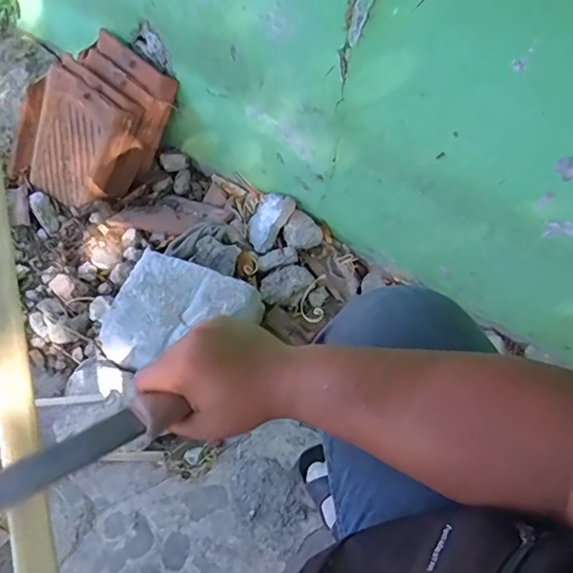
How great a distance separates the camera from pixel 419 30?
1.988ft

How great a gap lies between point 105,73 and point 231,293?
0.45m

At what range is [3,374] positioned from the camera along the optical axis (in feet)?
1.25

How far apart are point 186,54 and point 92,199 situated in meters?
0.33

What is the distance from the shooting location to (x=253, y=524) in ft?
2.53

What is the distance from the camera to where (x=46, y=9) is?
102.7cm

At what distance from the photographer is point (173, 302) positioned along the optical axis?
86.4 centimetres

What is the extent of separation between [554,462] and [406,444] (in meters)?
0.09

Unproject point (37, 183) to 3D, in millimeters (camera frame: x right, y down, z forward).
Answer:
(-486, -201, 1041)

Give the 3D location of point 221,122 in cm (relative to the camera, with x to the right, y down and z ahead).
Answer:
(-11.6, -29.4, 95.7)

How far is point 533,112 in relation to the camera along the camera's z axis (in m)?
0.60

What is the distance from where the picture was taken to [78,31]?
1012 mm

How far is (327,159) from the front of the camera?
2.785 ft

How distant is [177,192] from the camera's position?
1.08 meters

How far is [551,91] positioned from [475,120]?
8.7 cm

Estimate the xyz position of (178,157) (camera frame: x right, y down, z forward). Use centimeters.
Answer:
(-21.4, -25.6, 106.1)

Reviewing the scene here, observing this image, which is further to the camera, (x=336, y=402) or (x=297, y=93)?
(x=297, y=93)

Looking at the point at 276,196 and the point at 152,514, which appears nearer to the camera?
the point at 152,514

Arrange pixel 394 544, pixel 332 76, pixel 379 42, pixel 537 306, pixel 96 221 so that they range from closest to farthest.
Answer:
pixel 394 544, pixel 379 42, pixel 332 76, pixel 537 306, pixel 96 221

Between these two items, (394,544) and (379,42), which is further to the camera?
(379,42)

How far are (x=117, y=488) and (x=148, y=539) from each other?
0.299 feet

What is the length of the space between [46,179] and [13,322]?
2.366ft

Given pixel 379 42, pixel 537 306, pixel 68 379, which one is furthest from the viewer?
pixel 68 379
